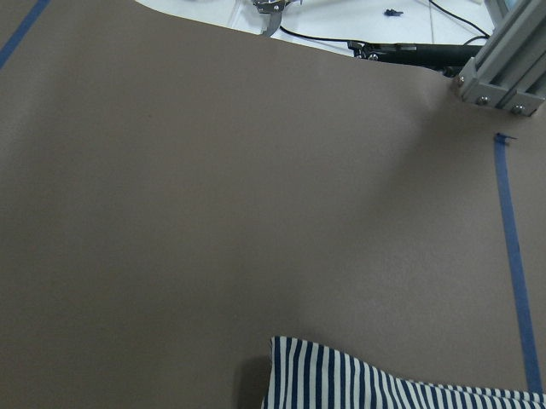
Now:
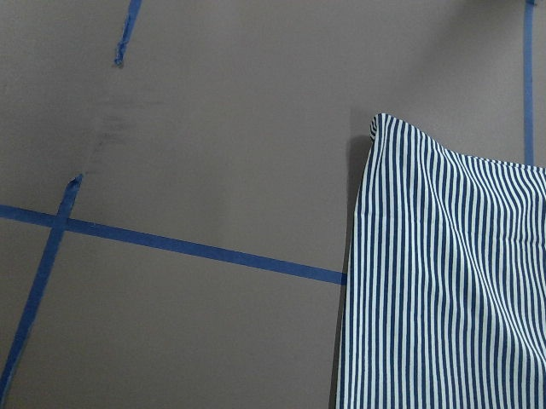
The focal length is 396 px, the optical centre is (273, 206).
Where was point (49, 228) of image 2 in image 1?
out of view
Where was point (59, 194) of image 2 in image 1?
out of view
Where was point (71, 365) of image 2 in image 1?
out of view
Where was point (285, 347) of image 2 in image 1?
out of view
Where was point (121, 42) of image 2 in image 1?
out of view
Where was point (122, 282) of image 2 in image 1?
out of view
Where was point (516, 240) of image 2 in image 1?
out of view
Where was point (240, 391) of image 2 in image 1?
out of view
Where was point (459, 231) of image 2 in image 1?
out of view
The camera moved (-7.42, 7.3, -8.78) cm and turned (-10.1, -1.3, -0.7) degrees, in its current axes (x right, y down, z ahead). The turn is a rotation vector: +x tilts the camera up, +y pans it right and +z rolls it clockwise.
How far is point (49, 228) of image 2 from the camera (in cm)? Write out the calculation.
In image 1: out of view, so can't triangulate
Depth by eye ~ 31.1 cm
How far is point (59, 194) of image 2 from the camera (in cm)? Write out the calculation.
In image 1: out of view, so can't triangulate
Depth by eye ~ 31.9 cm
